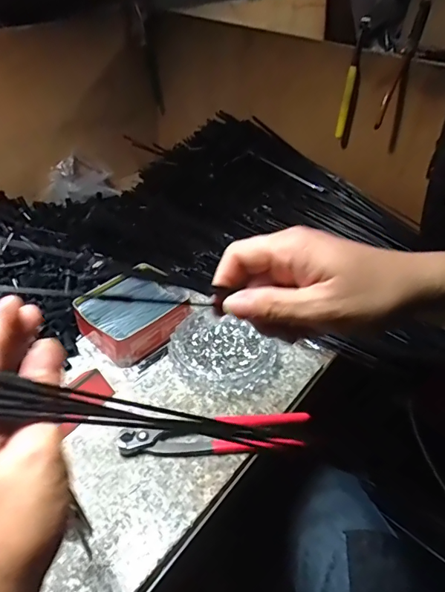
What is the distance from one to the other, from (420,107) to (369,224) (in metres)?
0.18

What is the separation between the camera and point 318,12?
142.7 cm

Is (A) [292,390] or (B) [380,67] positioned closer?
(A) [292,390]

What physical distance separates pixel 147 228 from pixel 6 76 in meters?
0.32

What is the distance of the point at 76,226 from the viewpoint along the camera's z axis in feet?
2.52

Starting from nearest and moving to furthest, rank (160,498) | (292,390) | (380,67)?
(160,498), (292,390), (380,67)

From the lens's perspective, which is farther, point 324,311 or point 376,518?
point 376,518

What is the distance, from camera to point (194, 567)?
2.781ft

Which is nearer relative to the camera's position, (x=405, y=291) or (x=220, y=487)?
(x=405, y=291)

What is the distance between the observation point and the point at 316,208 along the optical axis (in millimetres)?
750

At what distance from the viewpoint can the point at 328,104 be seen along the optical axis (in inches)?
28.13

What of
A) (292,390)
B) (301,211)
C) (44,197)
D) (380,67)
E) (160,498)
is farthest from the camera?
(44,197)

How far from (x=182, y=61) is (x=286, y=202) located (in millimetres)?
370

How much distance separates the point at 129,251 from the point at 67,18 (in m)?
0.41

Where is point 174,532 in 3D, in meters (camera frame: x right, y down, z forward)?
(-0.043, 0.211, 0.392)

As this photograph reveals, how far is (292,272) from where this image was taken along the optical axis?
0.25 metres

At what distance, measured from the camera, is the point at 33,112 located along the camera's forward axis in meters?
0.76

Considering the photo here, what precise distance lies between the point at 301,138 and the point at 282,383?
0.48 meters

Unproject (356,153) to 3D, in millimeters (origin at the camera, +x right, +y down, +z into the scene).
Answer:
(225, -240, 742)

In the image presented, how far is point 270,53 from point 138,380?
0.58 meters

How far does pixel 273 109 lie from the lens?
799 millimetres

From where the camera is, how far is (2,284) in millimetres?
580

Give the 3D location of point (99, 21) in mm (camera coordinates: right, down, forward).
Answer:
(-219, -488, 786)
